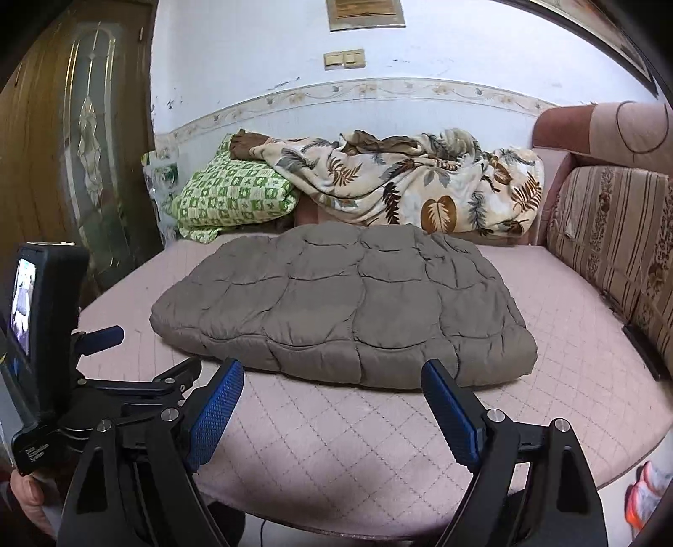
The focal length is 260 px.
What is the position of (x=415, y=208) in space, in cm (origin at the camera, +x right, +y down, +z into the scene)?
(24.3, -24.0, 70.6)

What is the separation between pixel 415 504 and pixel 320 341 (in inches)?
7.48

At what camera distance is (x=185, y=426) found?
0.218ft

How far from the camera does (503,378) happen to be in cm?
23.2

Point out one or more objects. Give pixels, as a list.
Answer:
- door [84, 138]

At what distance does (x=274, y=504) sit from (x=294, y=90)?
1253 millimetres

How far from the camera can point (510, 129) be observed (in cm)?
72.7

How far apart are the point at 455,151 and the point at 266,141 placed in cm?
70.4

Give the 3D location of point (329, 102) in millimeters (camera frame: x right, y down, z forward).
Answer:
(-10, -770, 860)

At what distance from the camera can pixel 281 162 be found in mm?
729

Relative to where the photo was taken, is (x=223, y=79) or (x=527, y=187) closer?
(x=527, y=187)

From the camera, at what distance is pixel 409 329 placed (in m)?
0.255

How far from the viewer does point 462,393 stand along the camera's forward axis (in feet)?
0.278

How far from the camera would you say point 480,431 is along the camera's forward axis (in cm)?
6.4

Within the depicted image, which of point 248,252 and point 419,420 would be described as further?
point 248,252

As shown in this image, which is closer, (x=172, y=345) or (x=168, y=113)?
(x=172, y=345)

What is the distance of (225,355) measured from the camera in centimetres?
29.6

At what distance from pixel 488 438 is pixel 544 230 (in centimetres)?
92.2
